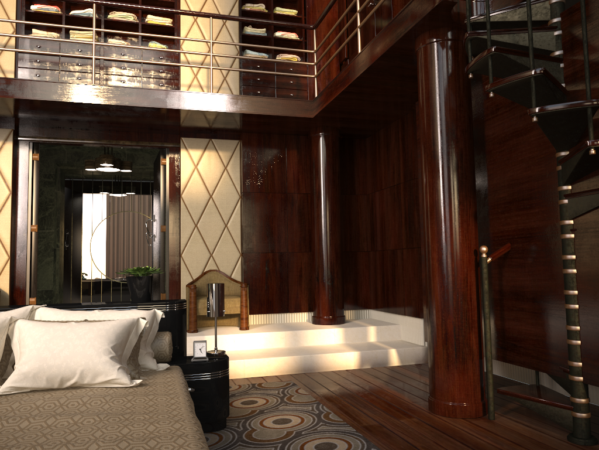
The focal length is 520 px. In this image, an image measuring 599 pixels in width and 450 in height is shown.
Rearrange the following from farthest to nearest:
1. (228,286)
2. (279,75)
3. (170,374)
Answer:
(279,75), (228,286), (170,374)

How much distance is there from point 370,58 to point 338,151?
165 centimetres

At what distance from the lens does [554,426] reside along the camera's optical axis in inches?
105

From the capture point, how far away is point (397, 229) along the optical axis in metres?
4.90

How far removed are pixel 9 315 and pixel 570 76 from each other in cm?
290

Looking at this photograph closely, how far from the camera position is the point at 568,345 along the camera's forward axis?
248cm

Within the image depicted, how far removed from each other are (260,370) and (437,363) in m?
1.56

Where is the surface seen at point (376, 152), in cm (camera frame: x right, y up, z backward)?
(79, 75, -535)

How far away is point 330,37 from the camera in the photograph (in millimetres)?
5769

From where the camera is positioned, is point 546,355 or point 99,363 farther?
point 546,355

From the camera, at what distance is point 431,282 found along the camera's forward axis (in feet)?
9.78

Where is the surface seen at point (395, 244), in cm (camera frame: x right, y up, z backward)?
(91, -19, -494)

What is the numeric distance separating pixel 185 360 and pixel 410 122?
2983 mm

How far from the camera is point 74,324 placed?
84.1 inches

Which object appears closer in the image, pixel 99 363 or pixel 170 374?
pixel 99 363

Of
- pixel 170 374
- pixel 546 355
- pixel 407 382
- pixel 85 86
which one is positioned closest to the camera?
pixel 170 374

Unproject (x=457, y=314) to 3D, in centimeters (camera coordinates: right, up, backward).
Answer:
(88, -50, -288)

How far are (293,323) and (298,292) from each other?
0.33 meters

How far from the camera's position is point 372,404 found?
315 cm

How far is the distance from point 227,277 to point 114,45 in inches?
90.6

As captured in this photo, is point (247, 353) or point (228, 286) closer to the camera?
point (247, 353)

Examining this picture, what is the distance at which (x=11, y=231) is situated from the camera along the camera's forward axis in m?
4.71

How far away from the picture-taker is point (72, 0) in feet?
14.1
